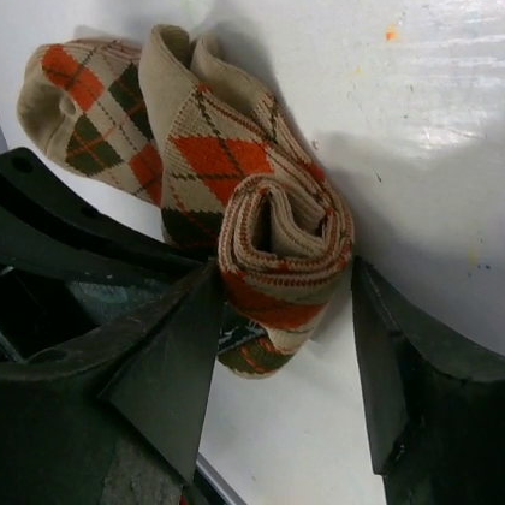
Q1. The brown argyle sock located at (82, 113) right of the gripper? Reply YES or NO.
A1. NO

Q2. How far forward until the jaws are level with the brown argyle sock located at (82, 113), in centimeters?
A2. 11.9

